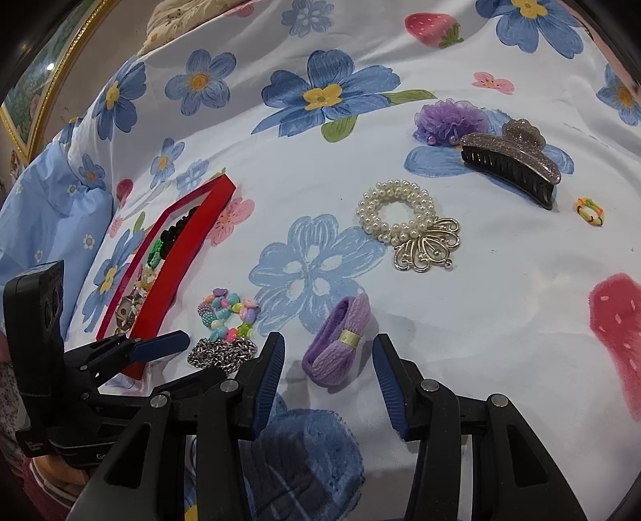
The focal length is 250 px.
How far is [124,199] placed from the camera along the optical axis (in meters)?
0.562

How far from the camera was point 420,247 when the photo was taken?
152 millimetres

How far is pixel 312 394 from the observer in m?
0.122

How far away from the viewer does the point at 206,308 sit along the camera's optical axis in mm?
198

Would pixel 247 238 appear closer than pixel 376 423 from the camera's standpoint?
No

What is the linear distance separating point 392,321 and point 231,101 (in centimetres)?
54.5

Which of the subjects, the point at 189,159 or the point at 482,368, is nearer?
the point at 482,368

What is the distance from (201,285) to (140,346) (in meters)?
0.091

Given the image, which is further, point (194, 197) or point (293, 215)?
point (194, 197)

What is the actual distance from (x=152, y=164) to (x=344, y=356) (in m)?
0.710

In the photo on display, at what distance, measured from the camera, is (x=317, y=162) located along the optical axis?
26.3 cm

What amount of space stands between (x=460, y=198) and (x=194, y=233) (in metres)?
0.280

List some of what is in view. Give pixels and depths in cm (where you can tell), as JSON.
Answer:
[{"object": "purple hair tie", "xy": [341, 345]}, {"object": "purple flower scrunchie", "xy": [449, 116], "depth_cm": 19.0}, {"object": "floral cloth", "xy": [481, 321], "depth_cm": 11.2}, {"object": "blue pillow", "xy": [48, 209]}, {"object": "small yellow ring", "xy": [589, 211]}, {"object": "gold charm", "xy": [426, 248], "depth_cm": 15.0}]

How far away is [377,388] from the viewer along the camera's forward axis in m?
0.110

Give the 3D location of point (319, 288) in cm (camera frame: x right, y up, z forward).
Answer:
(-0.4, -0.9, 16.8)

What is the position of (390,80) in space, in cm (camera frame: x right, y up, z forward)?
(11.4, 34.4, 32.4)

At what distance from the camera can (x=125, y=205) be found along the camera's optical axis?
1.804 ft

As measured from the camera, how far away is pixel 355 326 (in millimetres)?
120
